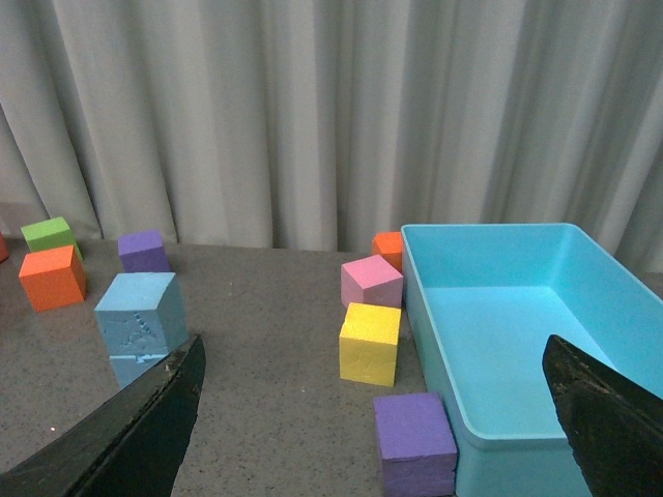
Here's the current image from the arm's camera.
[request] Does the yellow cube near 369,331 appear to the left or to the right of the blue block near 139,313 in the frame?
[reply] Right
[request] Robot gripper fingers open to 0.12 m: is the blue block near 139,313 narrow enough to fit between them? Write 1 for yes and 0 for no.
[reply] 1
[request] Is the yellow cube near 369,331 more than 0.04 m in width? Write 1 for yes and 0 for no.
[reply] 1
